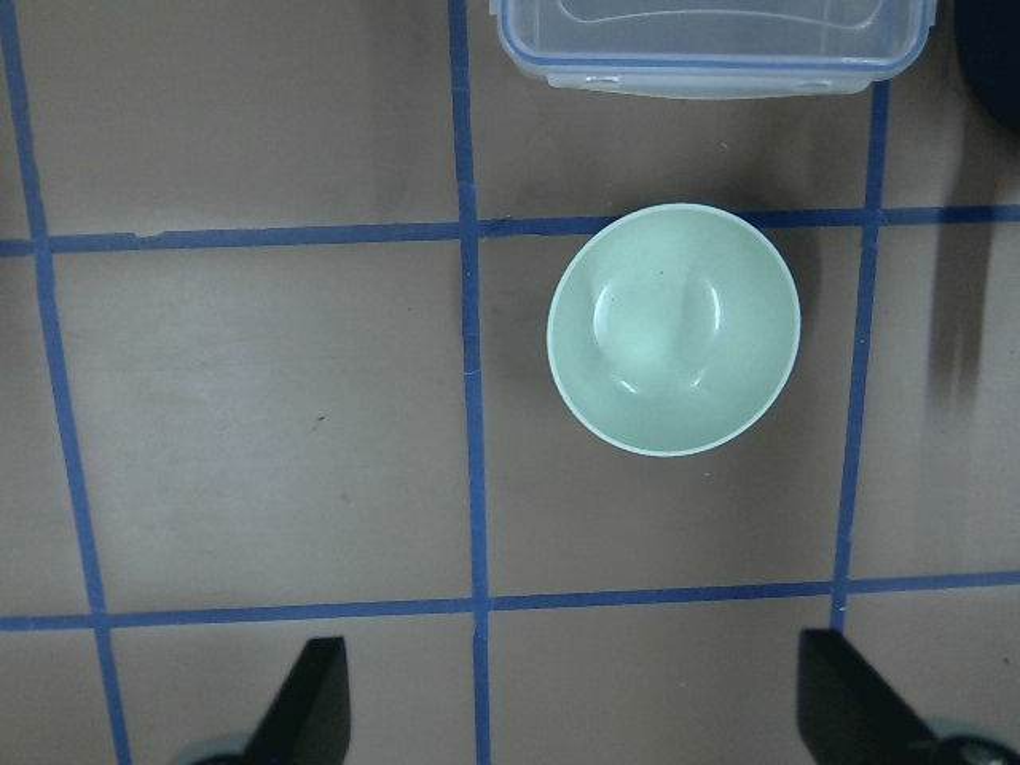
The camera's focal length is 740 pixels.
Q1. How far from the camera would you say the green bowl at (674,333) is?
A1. 436 mm

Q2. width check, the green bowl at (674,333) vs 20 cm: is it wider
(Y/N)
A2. N

